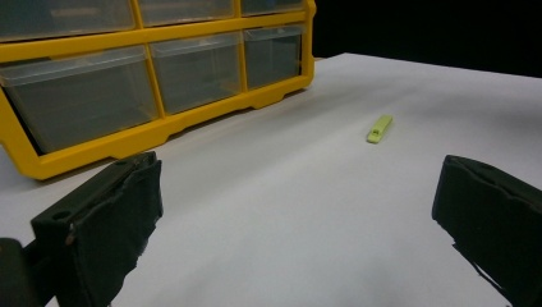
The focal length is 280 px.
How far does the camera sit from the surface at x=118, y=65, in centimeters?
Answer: 27.0 centimeters
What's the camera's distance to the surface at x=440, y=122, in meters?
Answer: 0.343 meters
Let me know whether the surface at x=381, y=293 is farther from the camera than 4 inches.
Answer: yes
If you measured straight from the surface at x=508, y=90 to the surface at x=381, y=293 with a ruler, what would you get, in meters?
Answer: 0.450 meters
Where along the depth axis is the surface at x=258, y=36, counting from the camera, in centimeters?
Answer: 36.4 centimeters
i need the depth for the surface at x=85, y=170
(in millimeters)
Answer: 277 millimeters
